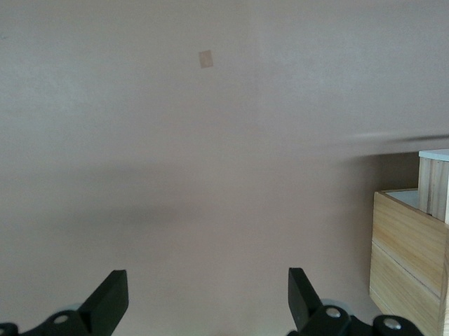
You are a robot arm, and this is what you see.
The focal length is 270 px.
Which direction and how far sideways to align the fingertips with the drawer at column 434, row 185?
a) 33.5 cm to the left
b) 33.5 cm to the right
b) 33.5 cm to the right
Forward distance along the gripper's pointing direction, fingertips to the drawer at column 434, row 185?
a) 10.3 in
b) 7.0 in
a) 10.3 in
